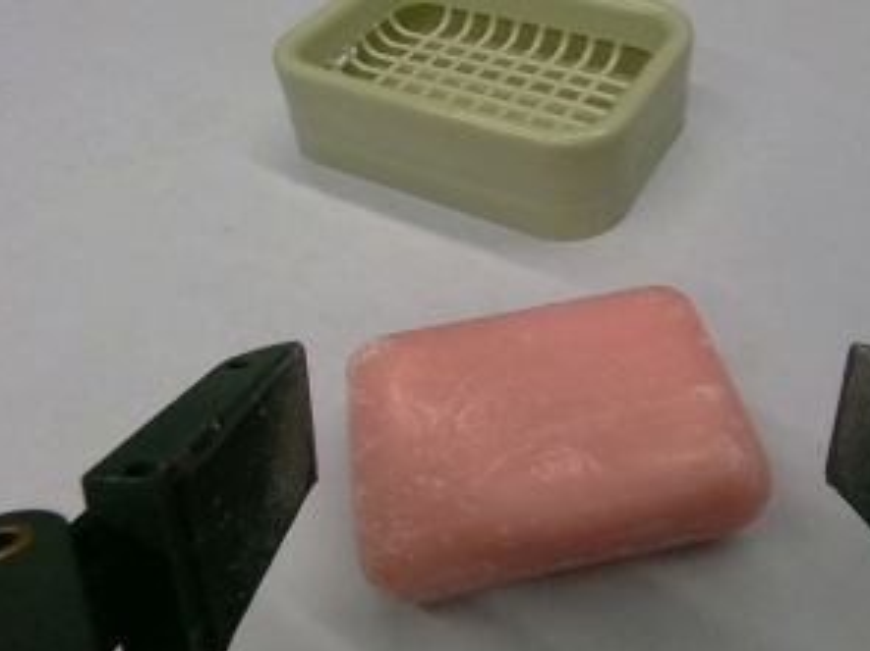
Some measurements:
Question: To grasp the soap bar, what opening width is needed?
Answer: 5.3 centimeters.

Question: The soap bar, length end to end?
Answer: 7.4 centimeters.

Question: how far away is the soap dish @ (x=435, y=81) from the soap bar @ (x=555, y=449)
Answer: 15.2 centimeters.

